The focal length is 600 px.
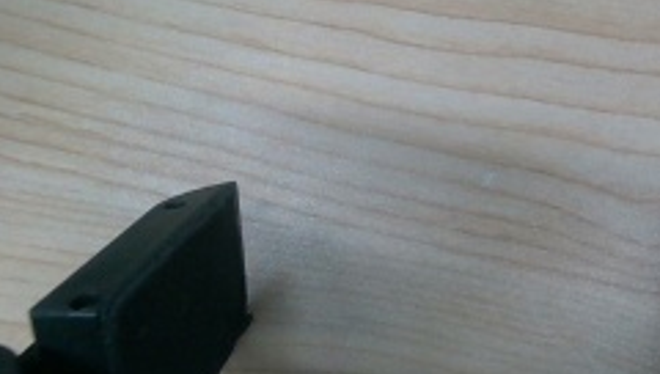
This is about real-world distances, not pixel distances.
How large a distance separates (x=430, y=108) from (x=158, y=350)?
7.1cm

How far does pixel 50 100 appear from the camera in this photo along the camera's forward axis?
0.436ft

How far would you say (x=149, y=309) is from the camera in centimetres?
6.8

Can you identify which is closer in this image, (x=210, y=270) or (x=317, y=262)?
(x=210, y=270)

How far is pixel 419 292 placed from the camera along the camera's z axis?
10.2 centimetres

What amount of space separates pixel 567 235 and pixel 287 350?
0.172 ft

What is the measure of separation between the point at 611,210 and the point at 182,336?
0.247 ft

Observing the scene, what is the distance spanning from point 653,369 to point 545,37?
7.1 cm

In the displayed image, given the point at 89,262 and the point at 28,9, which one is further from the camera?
the point at 28,9

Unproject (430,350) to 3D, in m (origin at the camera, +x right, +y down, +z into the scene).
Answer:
(0.017, 0.027, 0.097)

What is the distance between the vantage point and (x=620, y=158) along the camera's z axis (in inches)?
4.23

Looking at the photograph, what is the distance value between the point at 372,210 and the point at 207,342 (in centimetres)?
4.1

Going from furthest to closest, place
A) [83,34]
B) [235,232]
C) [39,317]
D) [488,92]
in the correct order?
[83,34]
[488,92]
[235,232]
[39,317]

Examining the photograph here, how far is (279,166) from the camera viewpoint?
11.8 centimetres

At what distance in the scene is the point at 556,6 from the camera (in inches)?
4.99

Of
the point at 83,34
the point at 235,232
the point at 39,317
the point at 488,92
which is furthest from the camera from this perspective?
the point at 83,34

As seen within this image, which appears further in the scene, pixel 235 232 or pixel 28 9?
pixel 28 9

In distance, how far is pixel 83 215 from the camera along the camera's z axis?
0.118 meters

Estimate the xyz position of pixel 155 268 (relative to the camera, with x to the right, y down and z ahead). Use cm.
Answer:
(-1.9, 0.9, 7.0)

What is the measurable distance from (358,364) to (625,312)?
46mm

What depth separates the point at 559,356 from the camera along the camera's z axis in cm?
9.3

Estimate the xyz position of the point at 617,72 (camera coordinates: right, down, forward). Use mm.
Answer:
(59, -24, 116)

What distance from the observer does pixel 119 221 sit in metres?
0.117
